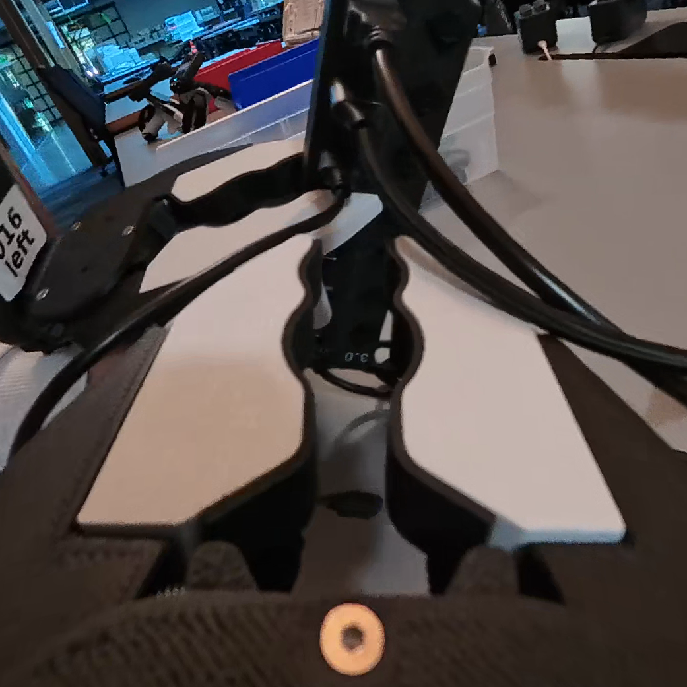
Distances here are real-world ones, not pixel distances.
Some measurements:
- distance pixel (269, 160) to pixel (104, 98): 391.0 centimetres
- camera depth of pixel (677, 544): 6.7 centimetres
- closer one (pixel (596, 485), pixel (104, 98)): pixel (596, 485)
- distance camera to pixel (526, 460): 7.5 centimetres
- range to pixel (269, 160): 21.0 centimetres
